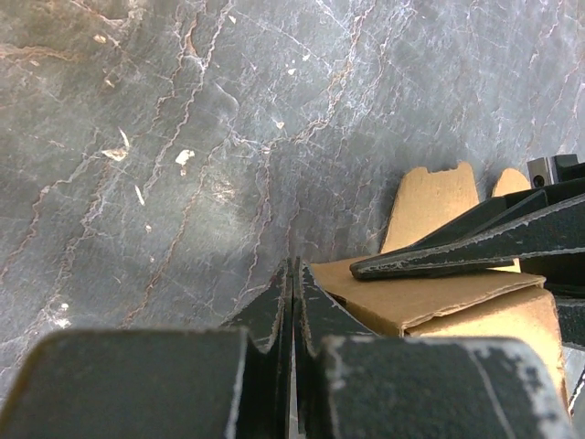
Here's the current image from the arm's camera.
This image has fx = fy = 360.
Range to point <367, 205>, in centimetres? 19.0 cm.
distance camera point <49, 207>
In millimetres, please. 127 mm.
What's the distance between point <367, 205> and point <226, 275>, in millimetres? 82 mm.
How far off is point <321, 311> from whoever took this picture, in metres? 0.090 m.
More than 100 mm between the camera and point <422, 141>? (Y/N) Y.
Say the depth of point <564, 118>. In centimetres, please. 26.9 cm.
